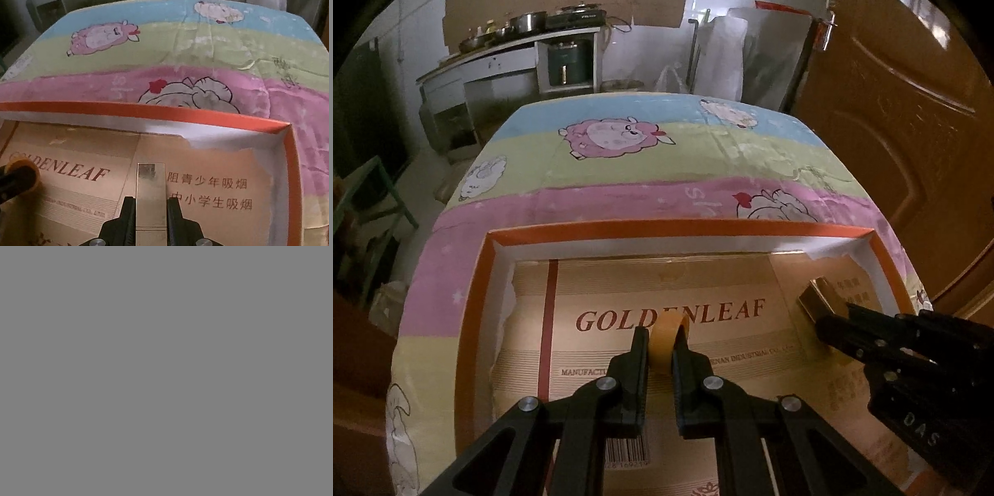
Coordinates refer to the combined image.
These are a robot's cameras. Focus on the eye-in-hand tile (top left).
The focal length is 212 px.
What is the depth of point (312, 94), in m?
0.176
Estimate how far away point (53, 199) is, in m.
0.147
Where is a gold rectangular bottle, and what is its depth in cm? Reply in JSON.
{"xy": [150, 195], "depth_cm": 11.9}
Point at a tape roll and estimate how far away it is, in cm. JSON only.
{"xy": [37, 181], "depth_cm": 15.3}
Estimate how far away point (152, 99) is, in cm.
19.2
